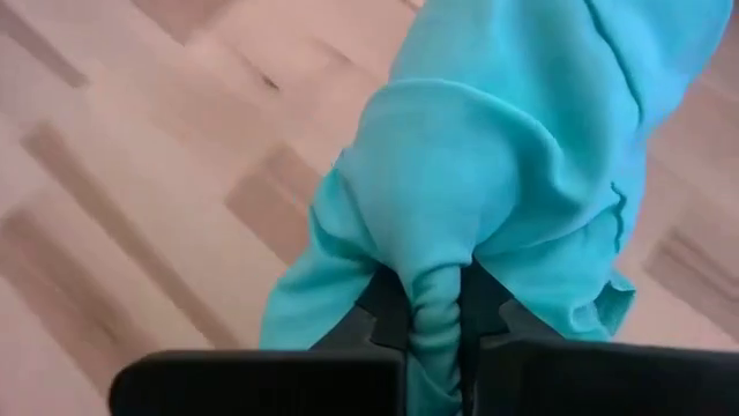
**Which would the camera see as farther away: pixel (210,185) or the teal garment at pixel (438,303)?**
Pixel (210,185).

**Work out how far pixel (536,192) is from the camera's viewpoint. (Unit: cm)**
Approx. 9.6 centimetres.

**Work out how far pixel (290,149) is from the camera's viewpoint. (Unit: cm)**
Approx. 17.2 centimetres.

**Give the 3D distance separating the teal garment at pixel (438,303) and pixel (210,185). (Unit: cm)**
Approx. 13.1 centimetres.

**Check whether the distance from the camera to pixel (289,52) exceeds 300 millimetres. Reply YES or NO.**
NO.

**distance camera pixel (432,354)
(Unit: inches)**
Approx. 3.0 inches.

